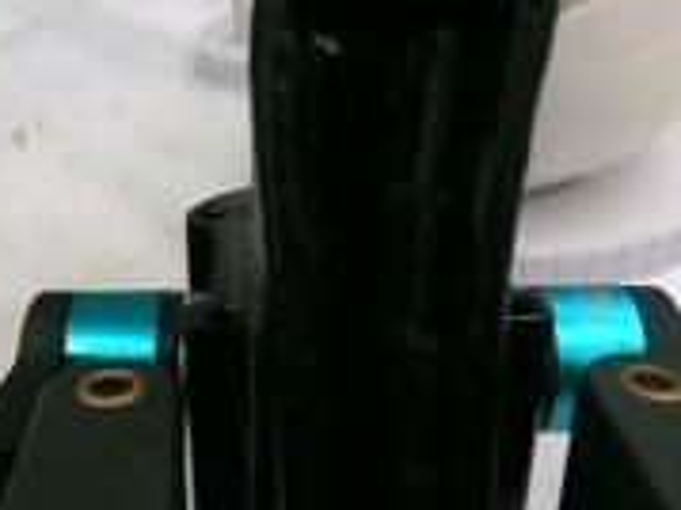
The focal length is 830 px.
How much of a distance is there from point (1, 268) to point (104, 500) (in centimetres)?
26.2

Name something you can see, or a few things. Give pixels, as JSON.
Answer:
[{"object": "black case", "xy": [405, 230]}]

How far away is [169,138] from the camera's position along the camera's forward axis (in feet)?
1.185

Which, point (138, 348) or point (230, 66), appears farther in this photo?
point (230, 66)

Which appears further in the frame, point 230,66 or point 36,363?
point 230,66

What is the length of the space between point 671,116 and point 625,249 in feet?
0.136

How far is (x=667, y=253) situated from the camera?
269 millimetres

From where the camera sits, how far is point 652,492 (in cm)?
6.4

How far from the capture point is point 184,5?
0.482 meters

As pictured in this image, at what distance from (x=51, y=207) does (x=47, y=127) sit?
0.229ft

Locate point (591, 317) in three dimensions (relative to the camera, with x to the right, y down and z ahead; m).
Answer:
(0.027, 0.007, 0.092)

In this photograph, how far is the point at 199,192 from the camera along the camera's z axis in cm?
32.5

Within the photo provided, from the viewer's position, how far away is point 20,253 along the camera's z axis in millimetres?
303

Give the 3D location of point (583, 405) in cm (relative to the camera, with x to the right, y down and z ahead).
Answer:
(2.3, 1.4, 7.9)

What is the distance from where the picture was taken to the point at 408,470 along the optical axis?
2.76 inches

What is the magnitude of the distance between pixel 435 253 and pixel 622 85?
7.34 inches

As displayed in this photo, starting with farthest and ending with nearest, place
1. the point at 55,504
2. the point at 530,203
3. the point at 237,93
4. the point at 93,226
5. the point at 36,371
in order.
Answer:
the point at 237,93
the point at 93,226
the point at 530,203
the point at 36,371
the point at 55,504

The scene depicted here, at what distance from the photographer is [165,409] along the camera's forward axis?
0.232 feet
